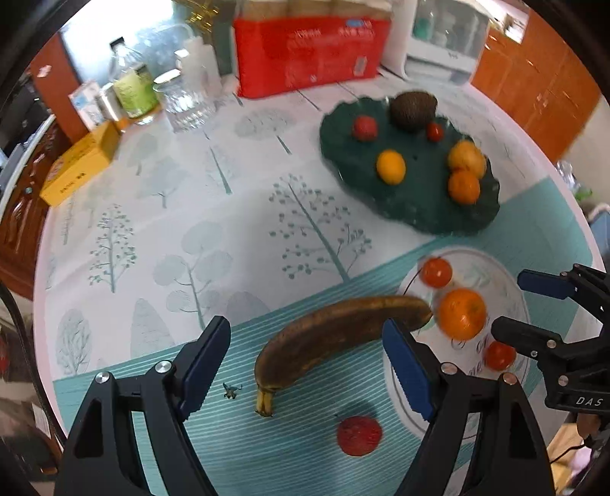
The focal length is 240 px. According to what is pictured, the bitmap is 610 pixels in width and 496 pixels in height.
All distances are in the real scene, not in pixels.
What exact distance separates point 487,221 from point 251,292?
254mm

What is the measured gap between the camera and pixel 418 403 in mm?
66

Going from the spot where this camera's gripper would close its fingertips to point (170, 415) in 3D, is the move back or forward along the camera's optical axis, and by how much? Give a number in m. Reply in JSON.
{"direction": "back", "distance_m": 0.081}

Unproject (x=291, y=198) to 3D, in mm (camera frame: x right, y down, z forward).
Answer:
(-12, -60, 231)

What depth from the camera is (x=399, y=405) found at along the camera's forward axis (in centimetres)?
15.3

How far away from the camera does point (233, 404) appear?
15.4 centimetres

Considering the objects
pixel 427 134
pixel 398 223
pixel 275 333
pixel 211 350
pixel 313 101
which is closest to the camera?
pixel 211 350

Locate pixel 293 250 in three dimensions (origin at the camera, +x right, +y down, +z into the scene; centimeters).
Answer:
(-0.9, -0.7, 20.7)

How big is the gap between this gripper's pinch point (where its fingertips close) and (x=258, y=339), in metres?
0.066

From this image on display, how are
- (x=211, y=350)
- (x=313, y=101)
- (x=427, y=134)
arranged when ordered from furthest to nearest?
(x=313, y=101), (x=427, y=134), (x=211, y=350)

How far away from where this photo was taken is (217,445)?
138 mm

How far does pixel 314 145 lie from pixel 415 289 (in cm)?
20.0

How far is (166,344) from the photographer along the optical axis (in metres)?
0.172

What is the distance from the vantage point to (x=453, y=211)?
21.8cm

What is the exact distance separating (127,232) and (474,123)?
0.613m

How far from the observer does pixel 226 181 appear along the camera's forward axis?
24.1cm

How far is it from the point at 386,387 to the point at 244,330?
0.408 ft

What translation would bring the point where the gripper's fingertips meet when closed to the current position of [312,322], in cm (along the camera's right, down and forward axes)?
(0.6, 0.8, 2.0)

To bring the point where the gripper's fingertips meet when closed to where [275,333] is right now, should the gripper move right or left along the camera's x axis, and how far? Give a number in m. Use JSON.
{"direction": "left", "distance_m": 0.022}

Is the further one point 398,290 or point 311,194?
point 311,194

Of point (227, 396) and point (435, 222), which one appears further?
point (435, 222)

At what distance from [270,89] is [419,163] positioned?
0.255 metres

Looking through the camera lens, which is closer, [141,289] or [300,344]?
[300,344]

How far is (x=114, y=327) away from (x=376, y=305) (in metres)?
0.248

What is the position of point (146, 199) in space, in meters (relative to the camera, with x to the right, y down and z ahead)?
(-0.193, -0.072, 0.235)

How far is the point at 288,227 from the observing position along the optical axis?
0.217 m

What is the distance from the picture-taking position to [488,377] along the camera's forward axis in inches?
6.07
